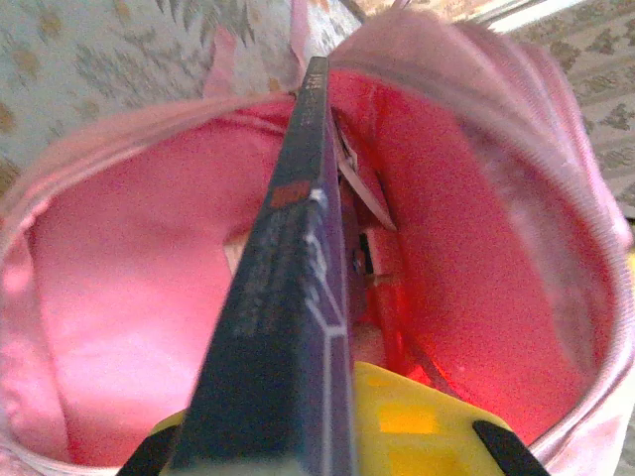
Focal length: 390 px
Find the real distance, not the image one, between the point at (277, 48) and the point at (604, 149). Measure in centimetres.
Somewhere around 60.5 cm.
The point at (604, 149) vs the point at (153, 30), which is nearer the lens?
It's the point at (153, 30).
What's the spatial distance between the point at (510, 20) and the point at (62, 83) in centimetres?
My estimate is 82.1 cm.
Between the point at (277, 48) and the point at (510, 20), which is at greater depth?
Looks like the point at (510, 20).
How much is the distance from the point at (153, 30) to the point at (163, 91) in centimetres?
Looks like 5.3 cm.
Range to the point at (62, 83) in centimetres?
25.2 cm.
Report the depth value at the point at (46, 105). Measure in centimetres.
Estimated at 24.2 cm.
please estimate depth for the point at (163, 91)
Measure in centimetres.
Looks like 31.8 cm.
